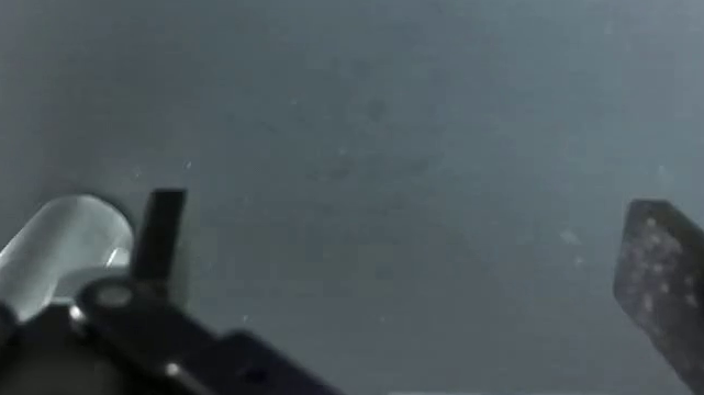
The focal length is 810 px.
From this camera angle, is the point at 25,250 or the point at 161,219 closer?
the point at 161,219

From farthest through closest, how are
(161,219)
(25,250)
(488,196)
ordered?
(488,196) > (25,250) > (161,219)

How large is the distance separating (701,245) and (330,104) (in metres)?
0.509

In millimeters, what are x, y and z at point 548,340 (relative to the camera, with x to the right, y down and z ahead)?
(164, 120, 721)

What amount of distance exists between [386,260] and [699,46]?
289mm

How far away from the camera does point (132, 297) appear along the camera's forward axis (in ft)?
0.373

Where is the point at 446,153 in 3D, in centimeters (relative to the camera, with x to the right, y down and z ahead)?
(7.4, -3.6, 65.7)

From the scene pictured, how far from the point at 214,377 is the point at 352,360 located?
652 millimetres

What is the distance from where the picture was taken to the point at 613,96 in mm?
639

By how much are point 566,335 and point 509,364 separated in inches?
2.15

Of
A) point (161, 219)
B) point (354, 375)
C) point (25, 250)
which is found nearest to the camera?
point (161, 219)

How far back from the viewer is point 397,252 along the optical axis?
2.263 ft

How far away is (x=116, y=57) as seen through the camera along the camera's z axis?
62.7 cm

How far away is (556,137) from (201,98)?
28.2 centimetres

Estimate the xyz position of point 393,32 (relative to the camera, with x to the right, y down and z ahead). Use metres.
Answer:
(0.031, -0.128, 0.620)

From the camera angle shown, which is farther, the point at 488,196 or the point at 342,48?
the point at 488,196

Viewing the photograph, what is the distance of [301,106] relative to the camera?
642 mm

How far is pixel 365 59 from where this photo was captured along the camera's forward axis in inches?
24.70

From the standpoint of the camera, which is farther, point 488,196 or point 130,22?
point 488,196

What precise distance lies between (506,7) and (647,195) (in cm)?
19.1

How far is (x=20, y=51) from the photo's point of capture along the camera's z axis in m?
0.624

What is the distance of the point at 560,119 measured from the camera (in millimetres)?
646

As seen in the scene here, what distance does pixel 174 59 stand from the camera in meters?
0.627
